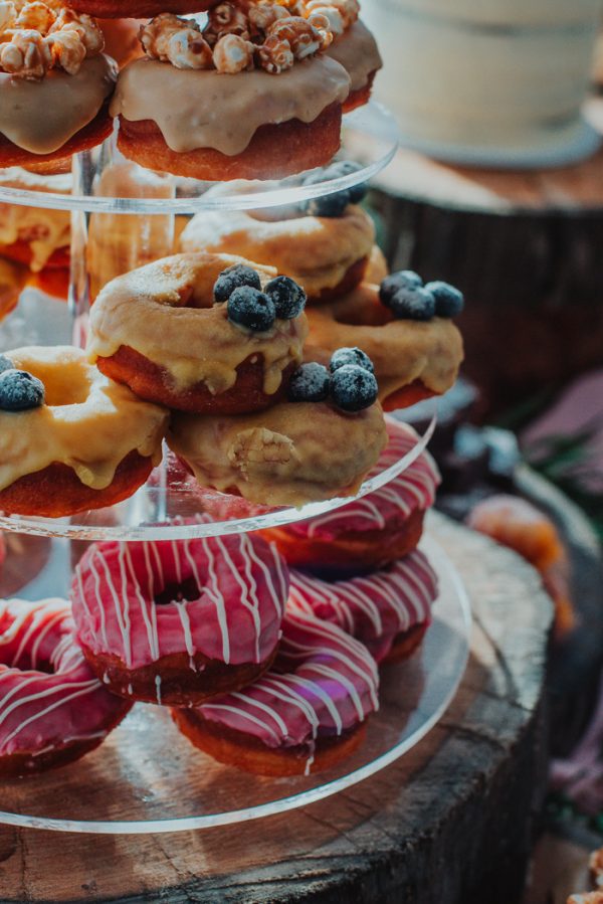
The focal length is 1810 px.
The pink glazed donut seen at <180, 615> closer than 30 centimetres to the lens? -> no
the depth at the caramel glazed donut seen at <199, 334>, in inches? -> Maybe 28.1 inches.
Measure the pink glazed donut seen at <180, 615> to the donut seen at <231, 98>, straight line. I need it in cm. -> Close to 21.9 centimetres.
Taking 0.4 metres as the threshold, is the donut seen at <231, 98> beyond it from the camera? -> yes
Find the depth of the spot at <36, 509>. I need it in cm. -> It's 71.8 centimetres away.
